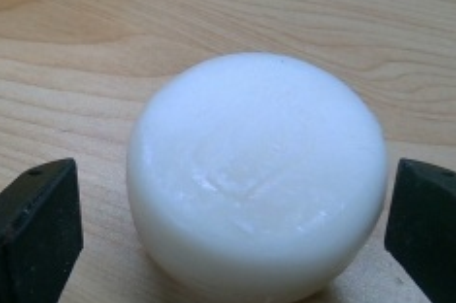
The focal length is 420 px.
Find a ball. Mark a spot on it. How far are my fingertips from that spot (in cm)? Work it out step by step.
Where the fingertips would meet: at (232, 201), depth ≈ 11.2 cm
Ball: at (257, 218), depth ≈ 9.0 cm
Forward = object depth - fingertip depth = 9.0 - 11.2 = -2.2 cm
Right of the fingertips ≈ 0.4 cm
Down from the fingertips ≈ 0.2 cm
Total distance = √(forward² + right² + down²) = √((-2.2)² + 0.4² + 0.2²) = 2.2 cm
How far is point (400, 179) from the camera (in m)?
0.09
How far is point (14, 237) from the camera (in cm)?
6.7
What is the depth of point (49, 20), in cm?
17.8
